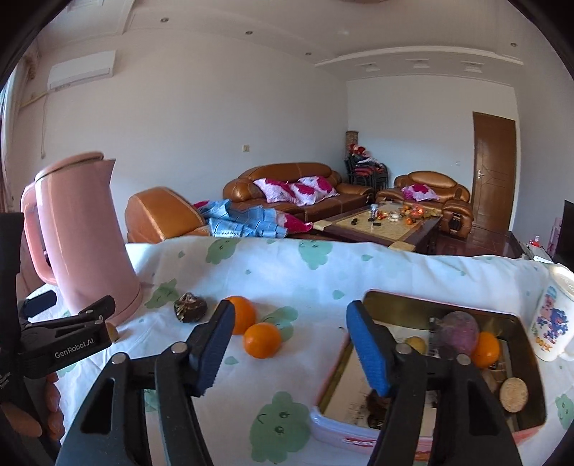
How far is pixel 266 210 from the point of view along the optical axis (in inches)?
60.46

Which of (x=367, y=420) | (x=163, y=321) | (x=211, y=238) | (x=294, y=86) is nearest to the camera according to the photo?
(x=367, y=420)

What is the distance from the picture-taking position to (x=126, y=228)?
183.0 cm

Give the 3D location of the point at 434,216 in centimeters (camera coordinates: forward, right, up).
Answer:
(187.7, 147.5, 31.2)

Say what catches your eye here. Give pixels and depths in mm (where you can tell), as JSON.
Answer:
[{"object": "printed mug", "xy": [552, 322]}, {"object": "fruit tin", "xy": [441, 304], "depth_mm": 181}, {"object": "purple fruit", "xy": [459, 331], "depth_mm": 143}, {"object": "kettle", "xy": [82, 236]}]

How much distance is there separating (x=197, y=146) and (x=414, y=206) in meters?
2.429

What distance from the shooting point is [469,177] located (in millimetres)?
2758

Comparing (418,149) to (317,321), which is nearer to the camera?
(317,321)

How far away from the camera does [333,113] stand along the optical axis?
363.6 centimetres

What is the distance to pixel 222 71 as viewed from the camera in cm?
203.6

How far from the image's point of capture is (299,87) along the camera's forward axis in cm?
294.6

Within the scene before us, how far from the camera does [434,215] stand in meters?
1.877

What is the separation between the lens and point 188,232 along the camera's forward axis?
1070 millimetres

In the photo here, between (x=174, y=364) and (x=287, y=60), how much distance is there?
13.032 ft

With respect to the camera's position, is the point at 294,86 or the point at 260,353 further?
the point at 294,86

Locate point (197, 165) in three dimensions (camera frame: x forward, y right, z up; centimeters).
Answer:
(225.9, -106.1, 93.5)

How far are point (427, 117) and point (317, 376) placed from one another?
14.582 ft

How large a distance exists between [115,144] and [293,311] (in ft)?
7.954
